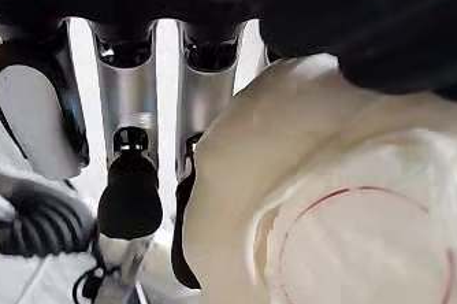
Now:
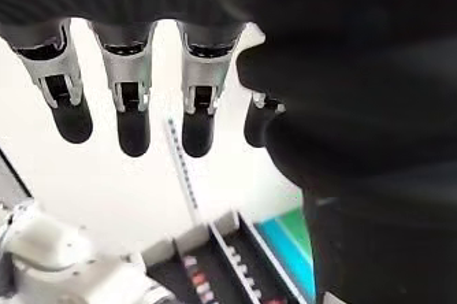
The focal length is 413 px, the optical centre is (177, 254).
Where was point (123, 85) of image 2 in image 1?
moved
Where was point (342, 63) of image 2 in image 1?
on the gripper
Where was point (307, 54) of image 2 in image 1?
on the gripper
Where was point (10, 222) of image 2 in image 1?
moved
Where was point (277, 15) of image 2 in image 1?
on the gripper
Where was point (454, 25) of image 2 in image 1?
on the gripper
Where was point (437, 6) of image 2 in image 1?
on the gripper
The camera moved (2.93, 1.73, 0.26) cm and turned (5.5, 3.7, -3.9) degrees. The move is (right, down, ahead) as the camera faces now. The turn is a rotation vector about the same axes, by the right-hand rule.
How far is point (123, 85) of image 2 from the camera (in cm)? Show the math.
Match in image 1: it moved, so can't triangulate
Depth: about 15.8 cm
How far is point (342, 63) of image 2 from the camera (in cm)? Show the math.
Match in image 1: it moves with the camera, so can't triangulate
Depth: about 5.5 cm
